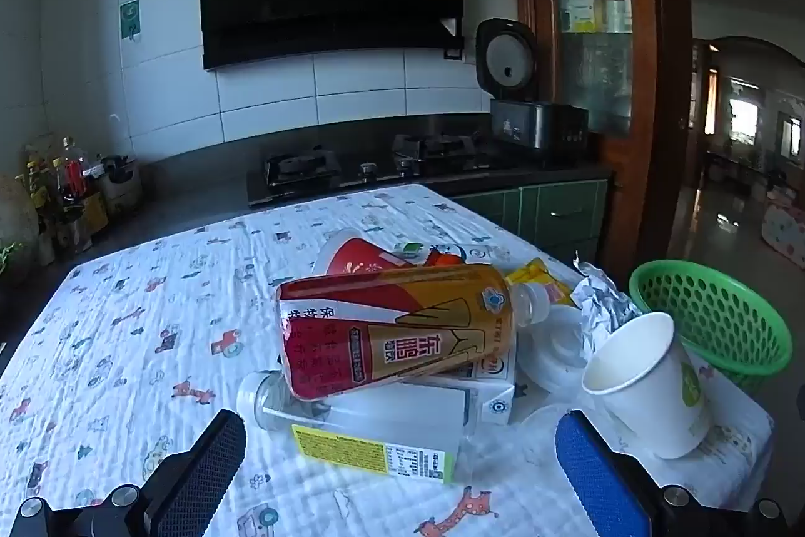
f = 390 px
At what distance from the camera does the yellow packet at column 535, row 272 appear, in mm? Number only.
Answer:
370
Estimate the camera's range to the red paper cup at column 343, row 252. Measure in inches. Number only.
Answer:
13.2
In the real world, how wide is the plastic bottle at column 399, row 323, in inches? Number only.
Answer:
2.5
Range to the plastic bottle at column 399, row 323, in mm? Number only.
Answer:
210
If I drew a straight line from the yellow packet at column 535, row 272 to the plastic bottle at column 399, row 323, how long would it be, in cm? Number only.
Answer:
21.3
